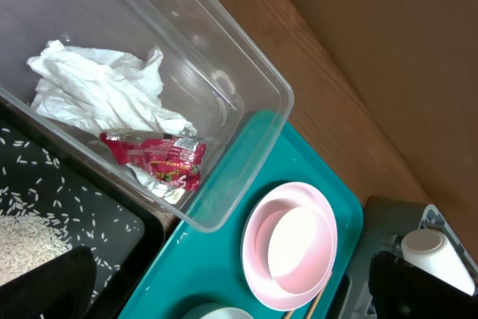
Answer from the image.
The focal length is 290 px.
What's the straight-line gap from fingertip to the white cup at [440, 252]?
Estimated at 39.9 cm.

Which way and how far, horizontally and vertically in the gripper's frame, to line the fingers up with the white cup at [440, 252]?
The sideways and vertical offset from the gripper's axis to the white cup at [440, 252] is 27.1 cm right and 20.1 cm down.

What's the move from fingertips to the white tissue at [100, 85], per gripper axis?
To get to the white tissue at [100, 85]: 12.7 cm left, 1.6 cm up and 20.5 cm forward.

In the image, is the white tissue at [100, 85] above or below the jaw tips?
In the image, the white tissue at [100, 85] is above the jaw tips.

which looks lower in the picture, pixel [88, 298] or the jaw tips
Pixel [88, 298] is lower in the picture.

